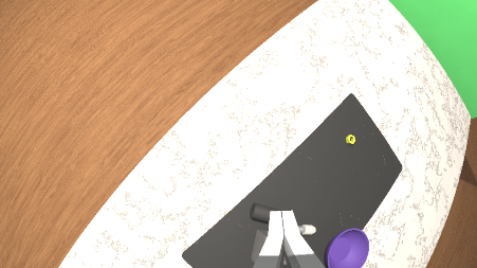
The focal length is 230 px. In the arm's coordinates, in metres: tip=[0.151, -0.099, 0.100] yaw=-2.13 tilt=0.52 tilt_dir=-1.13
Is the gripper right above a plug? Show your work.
Plug: pixel (261, 212)
Going straight down, the gripper lands at: (236, 197)
Offset right in the image: about 0.033 m
Offset up in the image: about -0.022 m
Image right, in the arm's axes = (cos(yaw), sin(yaw)) = (cos(-2.13), sin(-2.13)) = (-0.531, -0.848)
Image up, in the arm's axes = (-sin(yaw), cos(yaw)) = (0.848, -0.531)
Move = offset right * image right + offset up * image up = 0.033 * (-0.531, -0.848) + (-0.022) * (0.848, -0.531) = (-0.036, -0.016) m
New position = tip + move = (0.151, -0.099) + (-0.036, -0.016) = (0.115, -0.115) m
Length of the move = sqrt((-0.036)^2 + (-0.016)^2) = 0.039 m
Lined up (within 0.02 m)? 0.039 >= 0.02, so no
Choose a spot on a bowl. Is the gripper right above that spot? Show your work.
Bowl: pixel (347, 252)
Going straight down, the gripper lands at: (236, 197)
Offset right in the image: about 0.205 m
Offset up in the image: about -0.123 m
Image right, in the arm's axes = (cos(yaw), sin(yaw)) = (cos(-2.13), sin(-2.13)) = (-0.531, -0.848)
Image up, in the arm's axes = (-sin(yaw), cos(yaw)) = (0.848, -0.531)
Move = offset right * image right + offset up * image up = 0.205 * (-0.531, -0.848) + (-0.123) * (0.848, -0.531) = (-0.213, -0.109) m
New position = tip + move = (0.151, -0.099) + (-0.213, -0.109) = (-0.062, -0.208) m
Length of the move = sqrt((-0.213)^2 + (-0.109)^2) = 0.239 m
Lined up (within 0.02 m)? 0.239 >= 0.02, so no
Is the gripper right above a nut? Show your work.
Nut: pixel (352, 139)
Going straight down, the gripper lands at: (236, 197)
Offset right in the image: about 0.223 m
Offset up in the image: about 0.096 m
Image right, in the arm's axes = (cos(yaw), sin(yaw)) = (cos(-2.13), sin(-2.13)) = (-0.531, -0.848)
Image up, in the arm's axes = (-sin(yaw), cos(yaw)) = (0.848, -0.531)
Move = offset right * image right + offset up * image up = 0.223 * (-0.531, -0.848) + 0.096 * (0.848, -0.531) = (-0.037, -0.240) m
New position = tip + move = (0.151, -0.099) + (-0.037, -0.240) = (0.114, -0.339) m
Length of the move = sqrt((-0.037)^2 + (-0.240)^2) = 0.243 m
Lined up (within 0.02 m)? 0.243 >= 0.02, so no
